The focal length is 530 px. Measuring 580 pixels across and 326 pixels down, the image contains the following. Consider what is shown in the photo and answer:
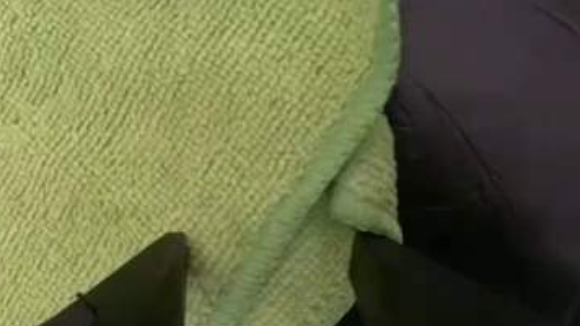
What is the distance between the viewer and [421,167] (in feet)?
0.37

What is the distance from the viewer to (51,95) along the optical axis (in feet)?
0.38

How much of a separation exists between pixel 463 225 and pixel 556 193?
0.02 meters

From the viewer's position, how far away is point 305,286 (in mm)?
110

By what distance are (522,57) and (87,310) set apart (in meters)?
0.09

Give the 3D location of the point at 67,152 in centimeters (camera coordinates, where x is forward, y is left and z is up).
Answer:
(11.6, 5.1, 0.2)

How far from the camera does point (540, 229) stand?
4.35 inches

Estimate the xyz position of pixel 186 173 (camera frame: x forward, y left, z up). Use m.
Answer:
(0.111, 0.022, -0.002)

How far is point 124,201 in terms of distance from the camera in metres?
0.11

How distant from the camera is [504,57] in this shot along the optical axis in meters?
0.11

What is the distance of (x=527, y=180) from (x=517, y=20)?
3.2 cm

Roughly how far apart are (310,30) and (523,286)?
6.6 cm

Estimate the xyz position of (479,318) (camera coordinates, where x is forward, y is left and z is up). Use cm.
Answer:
(7.1, -2.4, -2.0)

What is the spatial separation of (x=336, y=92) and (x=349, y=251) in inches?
1.27

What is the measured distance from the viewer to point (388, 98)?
0.11 metres

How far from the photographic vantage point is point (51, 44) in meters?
0.12

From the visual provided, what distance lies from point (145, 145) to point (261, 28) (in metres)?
0.04

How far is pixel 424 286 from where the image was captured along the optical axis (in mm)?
81
